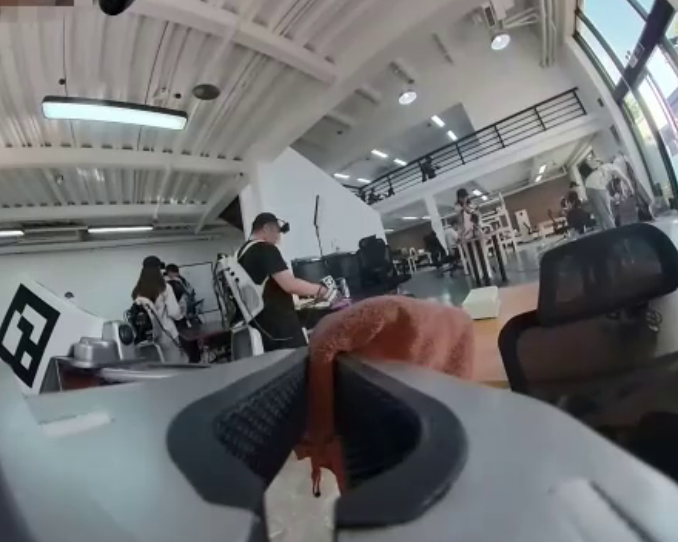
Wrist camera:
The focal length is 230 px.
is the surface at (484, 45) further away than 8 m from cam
No.
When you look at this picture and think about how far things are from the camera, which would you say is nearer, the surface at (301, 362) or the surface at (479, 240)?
surface at (301, 362)
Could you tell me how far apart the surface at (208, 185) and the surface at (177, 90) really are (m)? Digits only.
1.93
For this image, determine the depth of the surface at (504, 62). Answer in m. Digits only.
3.48
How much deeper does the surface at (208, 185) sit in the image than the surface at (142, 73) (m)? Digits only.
2.13
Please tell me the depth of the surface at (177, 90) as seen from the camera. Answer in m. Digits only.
1.36
